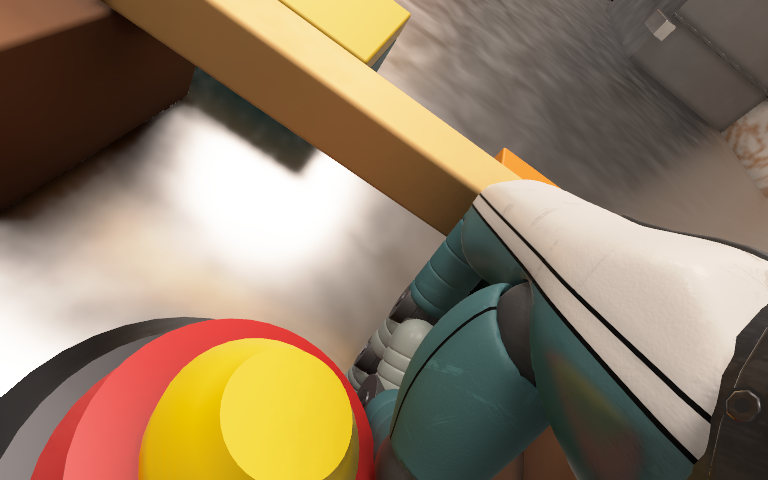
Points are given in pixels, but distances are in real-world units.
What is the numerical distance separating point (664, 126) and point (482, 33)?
1.695ft

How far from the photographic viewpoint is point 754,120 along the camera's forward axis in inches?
47.71

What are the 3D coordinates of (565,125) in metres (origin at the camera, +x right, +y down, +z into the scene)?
(0.230, -0.145, 0.582)

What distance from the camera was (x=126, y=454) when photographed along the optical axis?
92mm

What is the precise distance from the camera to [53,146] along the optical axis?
0.170m

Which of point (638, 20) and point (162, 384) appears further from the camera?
point (638, 20)

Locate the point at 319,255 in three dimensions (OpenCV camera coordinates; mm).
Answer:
(-33, 8, 233)

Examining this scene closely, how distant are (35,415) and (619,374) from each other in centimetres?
13.3

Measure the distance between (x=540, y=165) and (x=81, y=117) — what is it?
0.394m

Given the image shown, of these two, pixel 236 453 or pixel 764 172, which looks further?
pixel 764 172

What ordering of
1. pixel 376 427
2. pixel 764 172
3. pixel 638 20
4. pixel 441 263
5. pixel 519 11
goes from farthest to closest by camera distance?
pixel 638 20 → pixel 764 172 → pixel 519 11 → pixel 441 263 → pixel 376 427

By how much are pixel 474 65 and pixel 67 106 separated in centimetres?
46.1

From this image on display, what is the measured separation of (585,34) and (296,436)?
49.25 inches

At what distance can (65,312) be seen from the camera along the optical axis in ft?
0.516

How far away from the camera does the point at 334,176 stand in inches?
10.94

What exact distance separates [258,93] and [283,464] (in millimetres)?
122

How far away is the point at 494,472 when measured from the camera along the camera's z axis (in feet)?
0.311

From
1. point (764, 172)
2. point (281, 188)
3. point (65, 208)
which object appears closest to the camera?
point (65, 208)

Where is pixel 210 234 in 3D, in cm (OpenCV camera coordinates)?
(-7.8, -0.2, 20.7)

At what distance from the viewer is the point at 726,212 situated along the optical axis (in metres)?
0.755

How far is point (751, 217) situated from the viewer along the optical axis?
32.82 inches

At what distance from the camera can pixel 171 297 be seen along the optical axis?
0.590 feet

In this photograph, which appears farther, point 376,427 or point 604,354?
point 376,427
